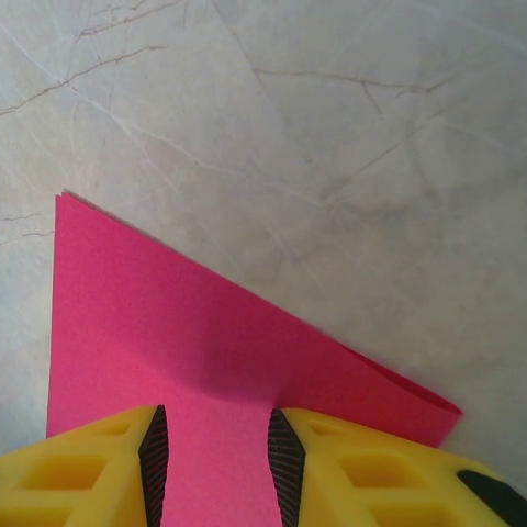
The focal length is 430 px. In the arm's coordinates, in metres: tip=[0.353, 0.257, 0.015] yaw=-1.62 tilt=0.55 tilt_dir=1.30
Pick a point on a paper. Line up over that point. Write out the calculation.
Paper: at (152, 328)
Spot straight below the gripper: (234, 412)
Error right in the image ≈ -0.022 m
Error up in the image ≈ 0.016 m
Image right, in the arm's axes = (cos(yaw), sin(yaw)) = (cos(-1.62), sin(-1.62)) = (-0.049, -0.999)
Image up, in the arm's axes = (-sin(yaw), cos(yaw)) = (0.999, -0.049)
Move = error right × image right + error up × image up = -0.022 × (-0.049, -0.999) + 0.016 × (0.999, -0.049) = (0.017, 0.021) m
Goal = tip + move = (0.353, 0.257) + (0.017, 0.021) = (0.370, 0.278) m
Length of the move = √(0.017² + 0.021²) = 0.027 m
Lined up before moving (within 0.02 m)? 0.027 ≥ 0.02, so no
